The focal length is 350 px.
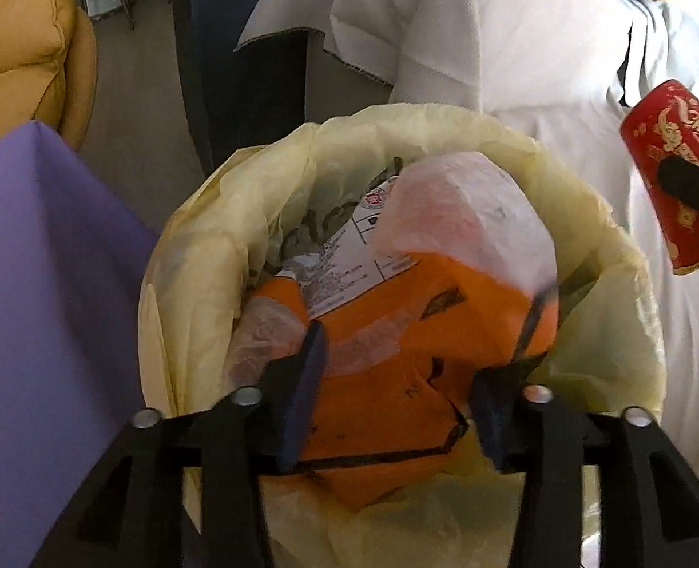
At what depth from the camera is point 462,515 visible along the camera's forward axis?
9.0cm

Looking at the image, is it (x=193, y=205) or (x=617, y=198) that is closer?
(x=193, y=205)

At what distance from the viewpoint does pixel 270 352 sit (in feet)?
0.365

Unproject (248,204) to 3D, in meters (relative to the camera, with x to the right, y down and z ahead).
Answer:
(-0.043, -0.032, 0.141)

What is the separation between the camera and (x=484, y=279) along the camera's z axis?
96 millimetres

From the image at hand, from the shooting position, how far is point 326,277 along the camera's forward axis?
12.7 cm

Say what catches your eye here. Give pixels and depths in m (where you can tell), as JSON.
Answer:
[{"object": "purple table", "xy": [32, 293]}, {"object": "orange snack wrapper", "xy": [409, 338], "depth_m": 0.101}, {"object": "yellow bag", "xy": [209, 247], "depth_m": 0.126}]

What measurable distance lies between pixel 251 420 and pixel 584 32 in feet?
1.790

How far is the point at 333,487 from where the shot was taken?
0.311ft

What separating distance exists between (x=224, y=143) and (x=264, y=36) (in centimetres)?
20.1

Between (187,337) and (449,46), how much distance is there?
10.68 inches

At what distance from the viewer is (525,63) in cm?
30.9

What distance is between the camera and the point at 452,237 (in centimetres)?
10.1

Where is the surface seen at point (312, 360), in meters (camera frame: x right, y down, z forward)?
(-0.011, 0.021, 0.098)

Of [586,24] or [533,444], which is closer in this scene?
[533,444]

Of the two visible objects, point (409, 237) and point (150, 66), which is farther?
point (150, 66)

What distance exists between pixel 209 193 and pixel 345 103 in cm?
32.9

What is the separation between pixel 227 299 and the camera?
0.404 ft
